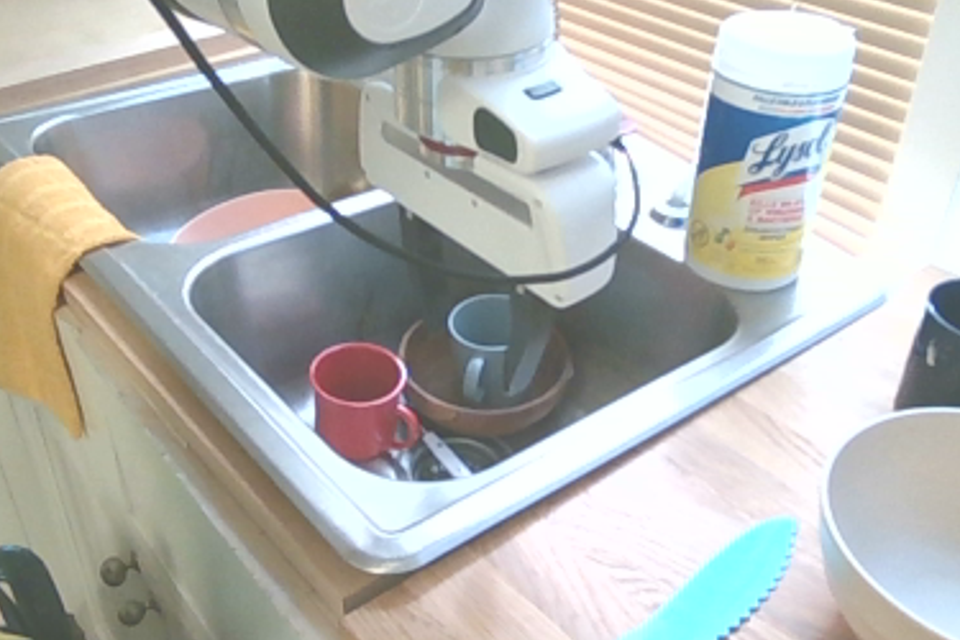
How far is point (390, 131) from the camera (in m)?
0.616
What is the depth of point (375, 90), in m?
0.606
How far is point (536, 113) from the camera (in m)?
0.496
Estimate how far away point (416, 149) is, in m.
0.600
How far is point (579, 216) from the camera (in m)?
0.510
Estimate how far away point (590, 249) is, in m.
0.523
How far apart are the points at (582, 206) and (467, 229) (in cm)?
9.2
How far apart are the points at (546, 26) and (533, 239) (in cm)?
10.7
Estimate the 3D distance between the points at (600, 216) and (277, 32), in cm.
18.7
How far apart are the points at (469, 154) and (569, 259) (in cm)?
8.2
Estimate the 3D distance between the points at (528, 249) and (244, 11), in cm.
19.0
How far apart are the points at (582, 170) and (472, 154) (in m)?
0.066
